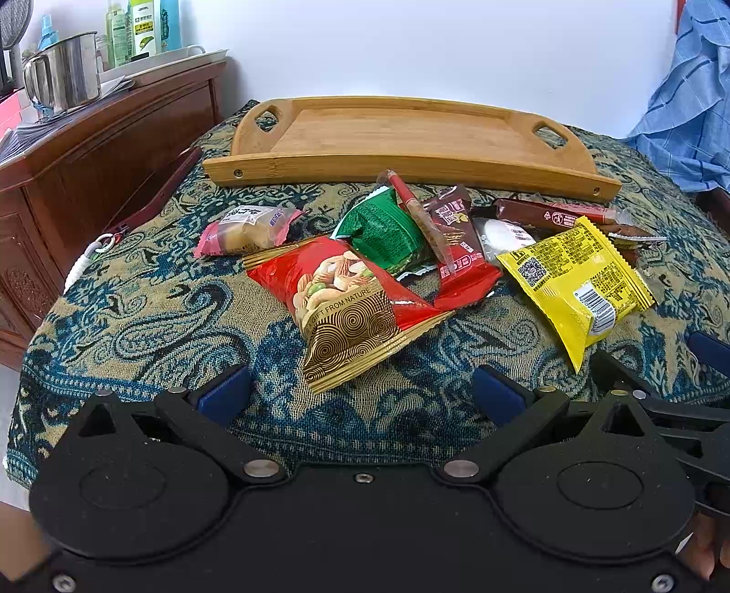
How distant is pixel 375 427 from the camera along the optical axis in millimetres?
132

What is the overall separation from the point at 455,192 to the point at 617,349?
0.141 metres

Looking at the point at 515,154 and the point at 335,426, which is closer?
the point at 335,426

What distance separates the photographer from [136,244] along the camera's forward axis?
23.0 cm

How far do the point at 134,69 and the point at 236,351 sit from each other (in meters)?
0.455

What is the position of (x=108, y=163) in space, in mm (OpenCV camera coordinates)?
(-274, -133, 271)

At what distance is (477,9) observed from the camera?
0.472 meters

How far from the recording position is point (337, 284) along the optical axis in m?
0.137

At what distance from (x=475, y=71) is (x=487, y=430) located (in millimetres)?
687

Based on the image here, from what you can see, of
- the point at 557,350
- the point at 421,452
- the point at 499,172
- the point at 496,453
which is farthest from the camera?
the point at 499,172

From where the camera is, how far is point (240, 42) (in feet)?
1.742

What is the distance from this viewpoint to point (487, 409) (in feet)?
0.392

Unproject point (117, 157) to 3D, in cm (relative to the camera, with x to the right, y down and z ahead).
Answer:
(-27.4, -14.4, 28.4)

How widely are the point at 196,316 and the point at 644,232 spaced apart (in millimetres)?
296

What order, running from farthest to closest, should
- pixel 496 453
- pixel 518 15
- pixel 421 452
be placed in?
pixel 518 15 > pixel 421 452 > pixel 496 453

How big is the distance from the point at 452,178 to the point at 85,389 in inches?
11.78

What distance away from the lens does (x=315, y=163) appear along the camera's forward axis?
0.839ft

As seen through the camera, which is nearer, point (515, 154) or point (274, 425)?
point (274, 425)

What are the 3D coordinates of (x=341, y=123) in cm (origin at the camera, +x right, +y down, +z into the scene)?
(-2.7, -19.9, 38.0)

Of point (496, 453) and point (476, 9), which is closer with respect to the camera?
point (496, 453)

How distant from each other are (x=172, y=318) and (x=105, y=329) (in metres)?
0.054

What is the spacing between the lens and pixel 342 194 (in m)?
0.254

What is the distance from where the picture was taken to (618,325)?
0.166 meters
